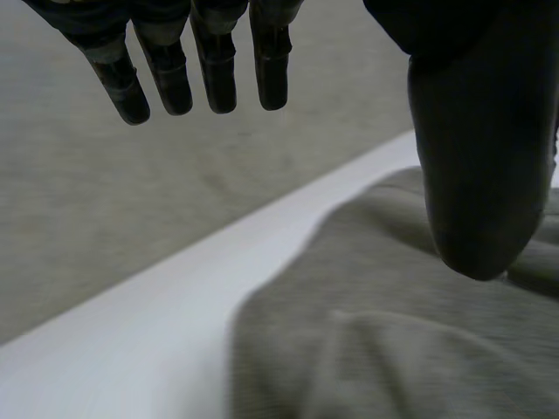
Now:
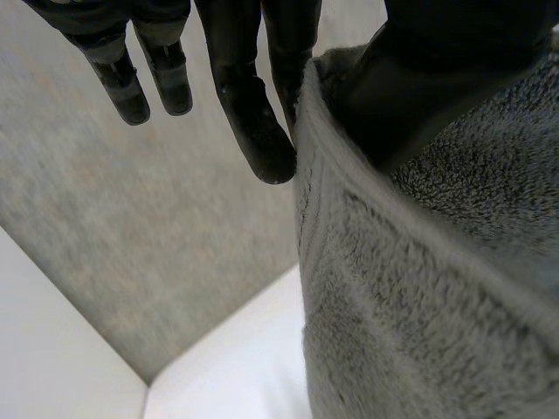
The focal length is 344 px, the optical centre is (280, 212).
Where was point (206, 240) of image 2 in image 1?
[33, 222]
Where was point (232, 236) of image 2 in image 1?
[71, 224]
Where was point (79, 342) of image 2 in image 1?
out of view
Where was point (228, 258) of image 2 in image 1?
[60, 249]
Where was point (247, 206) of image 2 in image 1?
[98, 191]
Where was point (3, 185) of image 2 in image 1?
out of view
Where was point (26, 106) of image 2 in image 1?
out of view
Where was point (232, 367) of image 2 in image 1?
[16, 389]
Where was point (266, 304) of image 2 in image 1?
[96, 309]
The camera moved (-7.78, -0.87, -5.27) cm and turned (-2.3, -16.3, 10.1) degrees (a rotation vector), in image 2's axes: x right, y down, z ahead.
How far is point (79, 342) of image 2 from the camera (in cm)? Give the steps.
Same point in image 1: out of view, so can't triangulate
Depth ≈ 60.6 cm
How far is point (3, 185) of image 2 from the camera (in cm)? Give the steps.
Same point in image 1: out of view, so can't triangulate
Depth ≈ 62.1 cm
